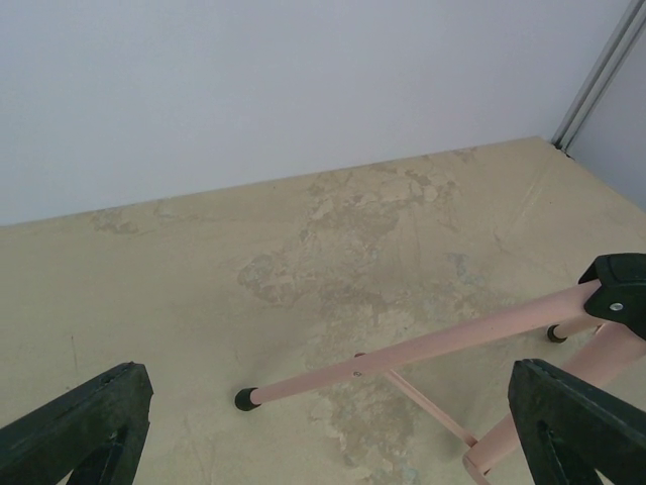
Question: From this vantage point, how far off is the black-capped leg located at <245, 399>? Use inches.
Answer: 14.0

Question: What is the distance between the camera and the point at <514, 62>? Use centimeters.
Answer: 63.4

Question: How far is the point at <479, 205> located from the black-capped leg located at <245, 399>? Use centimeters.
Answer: 45.3

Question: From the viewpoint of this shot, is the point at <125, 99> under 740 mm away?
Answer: yes

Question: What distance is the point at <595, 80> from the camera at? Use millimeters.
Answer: 719

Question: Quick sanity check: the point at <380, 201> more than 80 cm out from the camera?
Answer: no

